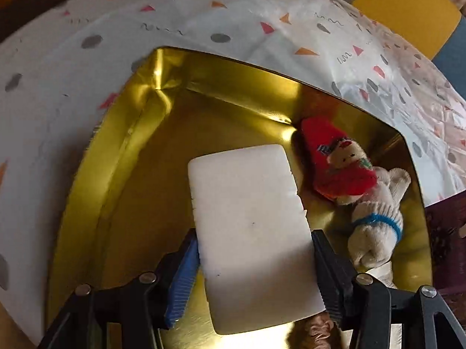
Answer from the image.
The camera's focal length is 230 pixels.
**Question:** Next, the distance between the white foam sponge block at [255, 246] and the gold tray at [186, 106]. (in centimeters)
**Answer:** 15.4 cm.

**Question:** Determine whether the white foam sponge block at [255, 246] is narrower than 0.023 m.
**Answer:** No.

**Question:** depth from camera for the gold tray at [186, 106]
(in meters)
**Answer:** 0.205 m.

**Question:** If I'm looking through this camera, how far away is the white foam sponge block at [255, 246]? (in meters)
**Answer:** 0.105 m.

